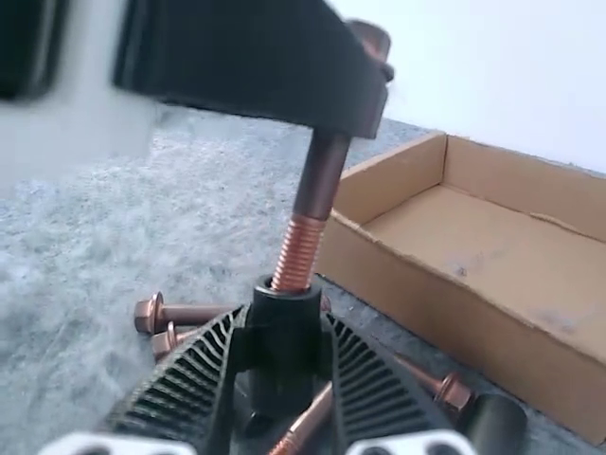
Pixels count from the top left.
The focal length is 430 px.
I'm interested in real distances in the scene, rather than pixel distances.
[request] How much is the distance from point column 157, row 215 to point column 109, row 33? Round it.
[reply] approx. 24 cm
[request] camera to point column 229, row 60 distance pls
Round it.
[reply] approx. 5 cm
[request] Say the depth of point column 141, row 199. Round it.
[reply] approx. 28 cm
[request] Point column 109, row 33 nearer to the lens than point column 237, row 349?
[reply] yes
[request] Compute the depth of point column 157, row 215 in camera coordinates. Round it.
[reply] approx. 27 cm
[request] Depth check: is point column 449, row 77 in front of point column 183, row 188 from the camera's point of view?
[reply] no
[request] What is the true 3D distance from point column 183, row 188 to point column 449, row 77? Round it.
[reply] approx. 30 cm
